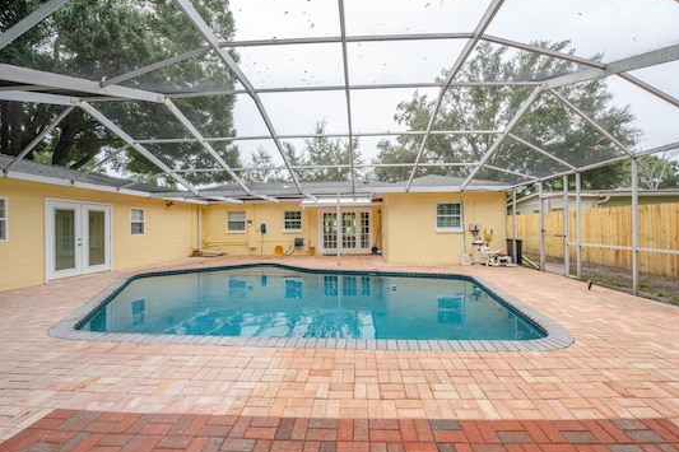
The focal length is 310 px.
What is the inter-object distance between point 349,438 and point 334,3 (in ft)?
13.7

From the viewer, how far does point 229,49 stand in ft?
13.8

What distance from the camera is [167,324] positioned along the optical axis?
5.60m

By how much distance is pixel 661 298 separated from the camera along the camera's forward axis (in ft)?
18.4

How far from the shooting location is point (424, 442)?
2.07m

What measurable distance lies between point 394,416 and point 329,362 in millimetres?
1036

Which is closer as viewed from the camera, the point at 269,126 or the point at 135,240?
the point at 269,126

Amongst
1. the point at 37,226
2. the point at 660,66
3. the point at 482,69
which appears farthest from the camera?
the point at 37,226

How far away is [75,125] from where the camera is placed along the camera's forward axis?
28.8 ft

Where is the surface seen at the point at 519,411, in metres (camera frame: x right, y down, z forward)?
(1.37, 1.41, 2.37)

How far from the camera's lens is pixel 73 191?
27.5 feet

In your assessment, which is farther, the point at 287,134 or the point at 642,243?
the point at 642,243

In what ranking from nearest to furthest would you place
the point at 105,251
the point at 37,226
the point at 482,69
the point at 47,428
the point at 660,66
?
the point at 47,428
the point at 660,66
the point at 482,69
the point at 37,226
the point at 105,251

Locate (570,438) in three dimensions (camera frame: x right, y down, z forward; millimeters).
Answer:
(1553, 1429, 2090)

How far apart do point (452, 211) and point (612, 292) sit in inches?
207

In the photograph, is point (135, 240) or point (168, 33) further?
point (135, 240)

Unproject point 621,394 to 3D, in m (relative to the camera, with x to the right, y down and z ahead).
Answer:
(2.37, 1.41, 2.59)

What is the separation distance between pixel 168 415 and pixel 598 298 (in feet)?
22.6

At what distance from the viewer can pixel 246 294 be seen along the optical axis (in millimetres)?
7796

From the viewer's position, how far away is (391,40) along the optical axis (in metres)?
3.92

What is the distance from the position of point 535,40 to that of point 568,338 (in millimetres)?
3707

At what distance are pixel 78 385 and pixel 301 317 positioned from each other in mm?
3601

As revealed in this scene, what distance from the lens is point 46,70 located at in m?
3.55
